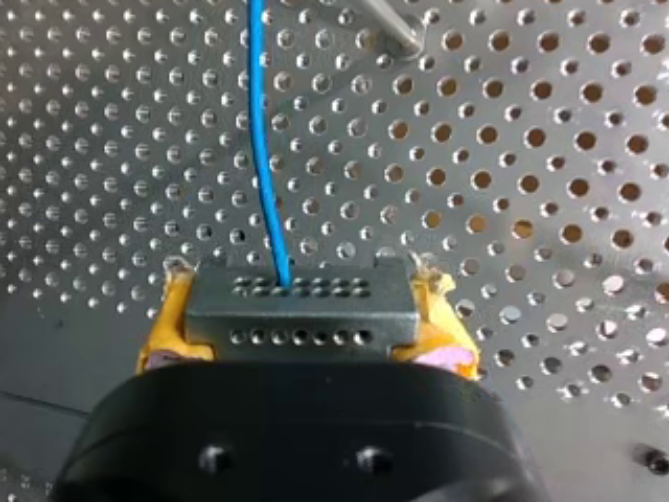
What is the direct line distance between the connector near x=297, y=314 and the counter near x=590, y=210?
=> 206 mm
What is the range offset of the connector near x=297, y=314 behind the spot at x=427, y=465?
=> 38 mm
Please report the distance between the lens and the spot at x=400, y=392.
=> 83 mm
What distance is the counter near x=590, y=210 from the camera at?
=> 278 mm
